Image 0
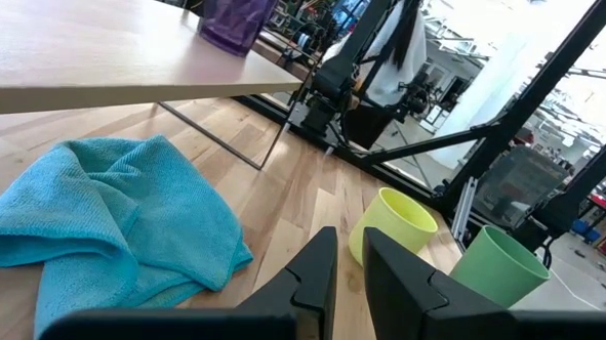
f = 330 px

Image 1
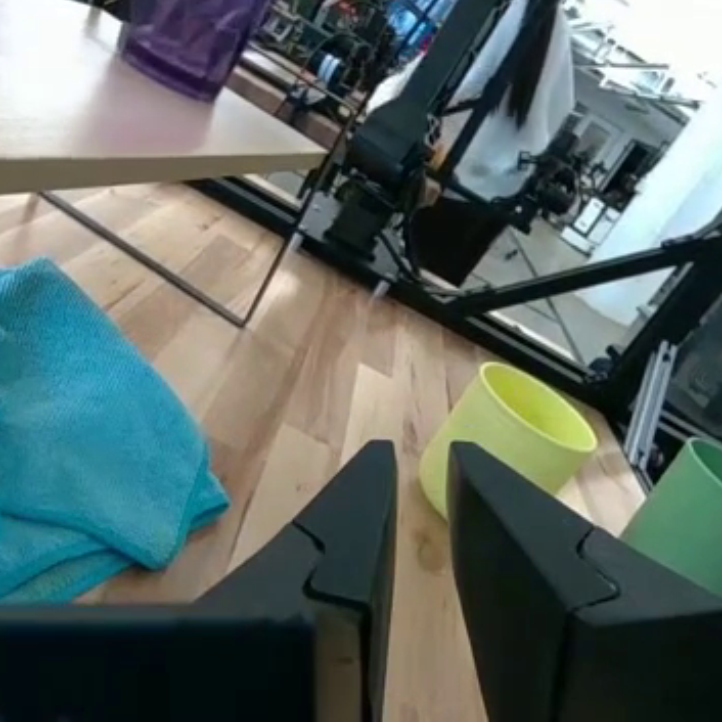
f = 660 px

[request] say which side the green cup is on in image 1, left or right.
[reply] Right.
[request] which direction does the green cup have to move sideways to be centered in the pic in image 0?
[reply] Left.
